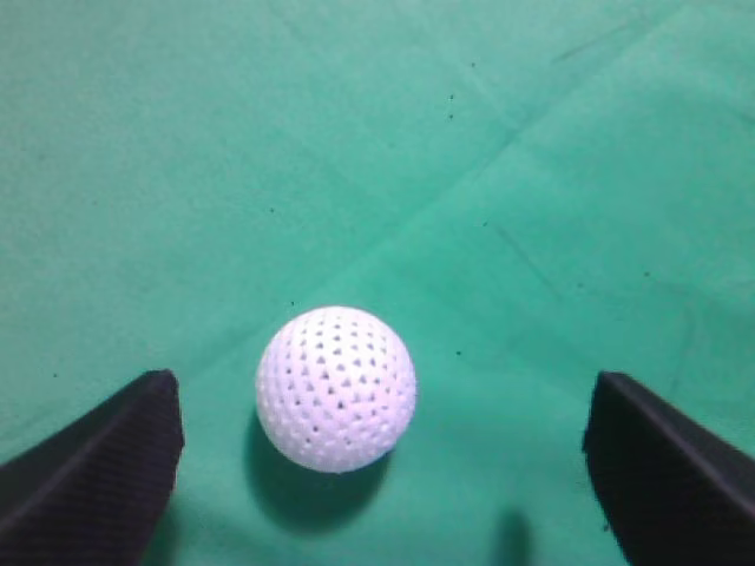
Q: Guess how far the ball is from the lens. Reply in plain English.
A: 5.1 inches, roughly.
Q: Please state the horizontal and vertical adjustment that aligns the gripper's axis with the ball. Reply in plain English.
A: Adjust 0.5 inches left and 0.1 inches up.
